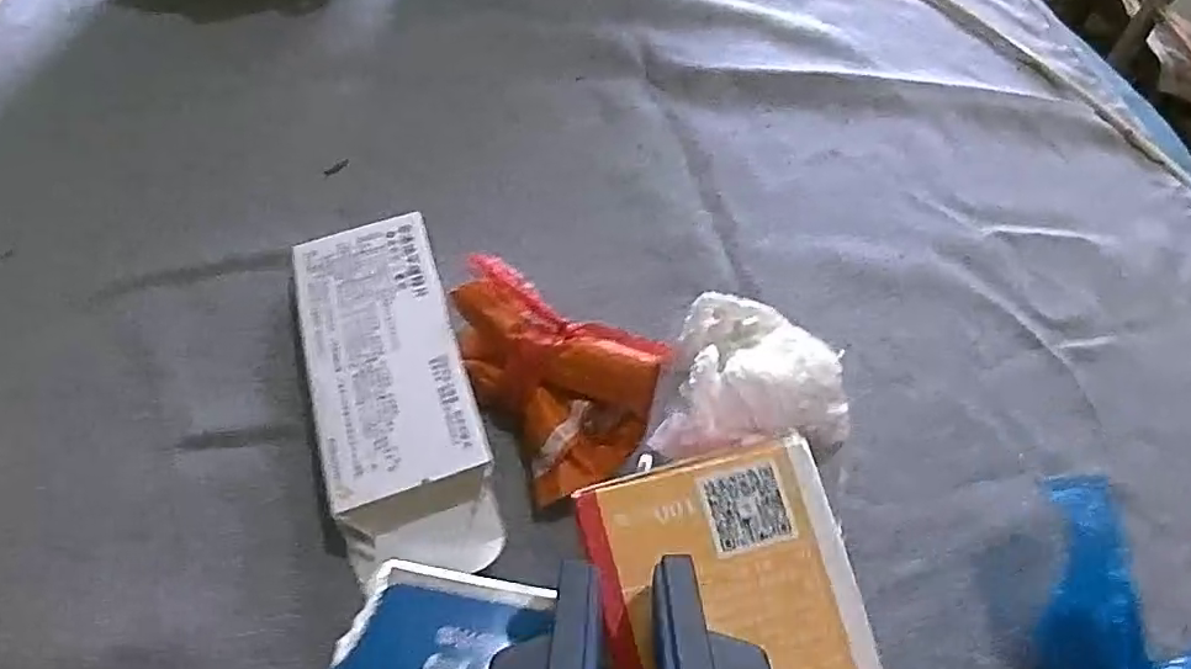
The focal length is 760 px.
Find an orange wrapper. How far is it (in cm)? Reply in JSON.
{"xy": [561, 380], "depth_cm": 21.8}
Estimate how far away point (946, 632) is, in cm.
22.2
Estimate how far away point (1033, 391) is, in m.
0.283
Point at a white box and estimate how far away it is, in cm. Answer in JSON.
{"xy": [385, 366], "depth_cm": 21.2}
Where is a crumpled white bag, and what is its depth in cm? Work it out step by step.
Location: (758, 372)
Endpoints: (662, 377), (844, 372)
Apparent span = sqrt((844 - 662)^2 + (377 - 372)^2) = 182 px
Physical span ≈ 4.8 cm
Distance = focal length * physical span / apparent span = 760 * 4.8 / 182 = 20.0 cm
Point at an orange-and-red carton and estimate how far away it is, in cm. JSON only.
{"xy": [739, 589], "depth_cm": 12.8}
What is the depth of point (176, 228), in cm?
24.8
